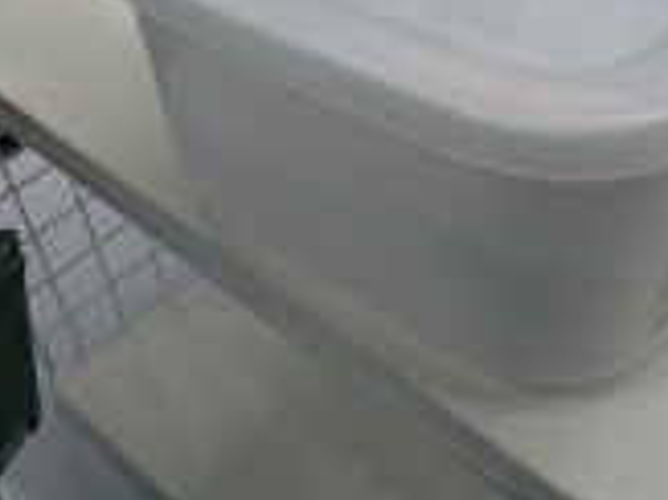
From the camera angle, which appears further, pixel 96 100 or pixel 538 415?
pixel 96 100

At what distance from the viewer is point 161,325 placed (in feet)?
1.410

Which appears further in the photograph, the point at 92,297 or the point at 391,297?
the point at 92,297

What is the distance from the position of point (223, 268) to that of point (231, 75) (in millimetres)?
48

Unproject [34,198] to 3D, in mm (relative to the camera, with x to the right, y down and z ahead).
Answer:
(-173, -30, 524)

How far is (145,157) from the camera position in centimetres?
21.9

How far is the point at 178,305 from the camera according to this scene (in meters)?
0.439

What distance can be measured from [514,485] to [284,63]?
0.082 m

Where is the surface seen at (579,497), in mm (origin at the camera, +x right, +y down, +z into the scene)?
(40, 40, 144)

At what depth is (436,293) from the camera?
156mm

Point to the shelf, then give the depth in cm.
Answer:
(321, 477), 36.4 cm

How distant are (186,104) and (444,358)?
7.3cm

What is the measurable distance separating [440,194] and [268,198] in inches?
1.96

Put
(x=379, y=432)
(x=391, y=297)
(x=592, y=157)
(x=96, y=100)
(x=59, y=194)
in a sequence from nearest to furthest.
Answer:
(x=592, y=157)
(x=391, y=297)
(x=96, y=100)
(x=379, y=432)
(x=59, y=194)

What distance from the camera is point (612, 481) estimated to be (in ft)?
0.477

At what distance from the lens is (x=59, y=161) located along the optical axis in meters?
0.237

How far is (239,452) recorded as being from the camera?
376 millimetres

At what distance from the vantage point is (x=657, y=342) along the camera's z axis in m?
0.160
